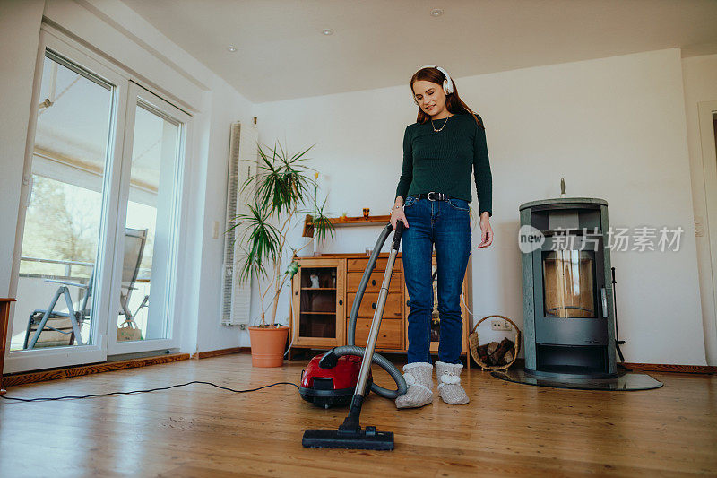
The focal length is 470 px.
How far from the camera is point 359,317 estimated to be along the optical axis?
3.49 metres

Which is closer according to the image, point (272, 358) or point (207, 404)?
point (207, 404)

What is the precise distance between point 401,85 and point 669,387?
2.98m

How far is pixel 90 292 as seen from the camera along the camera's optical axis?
289cm

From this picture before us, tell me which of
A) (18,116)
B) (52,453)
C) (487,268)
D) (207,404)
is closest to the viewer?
(52,453)

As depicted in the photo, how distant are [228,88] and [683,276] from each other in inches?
154

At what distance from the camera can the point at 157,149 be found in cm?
351

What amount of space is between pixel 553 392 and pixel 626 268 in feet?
5.08

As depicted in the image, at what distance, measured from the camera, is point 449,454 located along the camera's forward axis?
124 cm

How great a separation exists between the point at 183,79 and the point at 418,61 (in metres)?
1.87

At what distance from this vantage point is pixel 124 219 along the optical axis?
3.11 meters

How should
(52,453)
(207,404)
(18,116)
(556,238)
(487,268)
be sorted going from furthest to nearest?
(487,268) > (556,238) > (18,116) > (207,404) > (52,453)

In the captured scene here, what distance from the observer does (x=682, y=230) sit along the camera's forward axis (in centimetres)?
335

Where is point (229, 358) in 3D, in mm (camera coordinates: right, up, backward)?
(-1029, -954, -3730)

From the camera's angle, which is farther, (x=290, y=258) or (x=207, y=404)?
(x=290, y=258)

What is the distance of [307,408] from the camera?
6.00 feet

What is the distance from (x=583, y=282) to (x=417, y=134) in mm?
1691

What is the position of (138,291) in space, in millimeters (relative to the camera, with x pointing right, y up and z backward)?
(-1554, -367, -3291)

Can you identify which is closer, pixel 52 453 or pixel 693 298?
pixel 52 453

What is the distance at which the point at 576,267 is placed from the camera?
119 inches

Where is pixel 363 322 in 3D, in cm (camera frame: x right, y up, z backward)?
(4, -62, -347)

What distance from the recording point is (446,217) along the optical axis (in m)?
1.91

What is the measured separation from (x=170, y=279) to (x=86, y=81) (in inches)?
58.5
